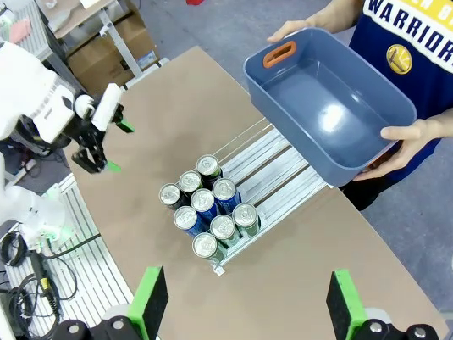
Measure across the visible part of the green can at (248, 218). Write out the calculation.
Actual size ≈ 4.7 cm
Endpoints: (236, 225), (257, 214)
Size in the image = sqrt((257 - 236)^2 + (225 - 214)^2) = 24 px
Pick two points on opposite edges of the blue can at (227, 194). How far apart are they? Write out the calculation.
Actual size ≈ 4.7 cm
Endpoints: (217, 200), (236, 189)
Size in the image = sqrt((236 - 217)^2 + (200 - 189)^2) = 22 px
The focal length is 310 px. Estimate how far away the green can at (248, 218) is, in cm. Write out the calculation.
Depth = focal length * actual size / size in the image = 310 * 4.7 / 24 = 60.7 cm
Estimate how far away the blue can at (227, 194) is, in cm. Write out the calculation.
Depth = focal length * actual size / size in the image = 310 * 4.7 / 22 = 66.2 cm
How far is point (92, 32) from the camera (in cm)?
184.1
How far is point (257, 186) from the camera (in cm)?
79.1
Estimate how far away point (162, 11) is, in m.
2.314
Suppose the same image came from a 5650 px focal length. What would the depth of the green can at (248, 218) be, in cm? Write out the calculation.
Depth = focal length * actual size / size in the image = 5650 * 4.7 / 24 = 1106.5 cm
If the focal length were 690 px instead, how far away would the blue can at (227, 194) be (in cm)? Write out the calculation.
Depth = focal length * actual size / size in the image = 690 * 4.7 / 22 = 147.4 cm
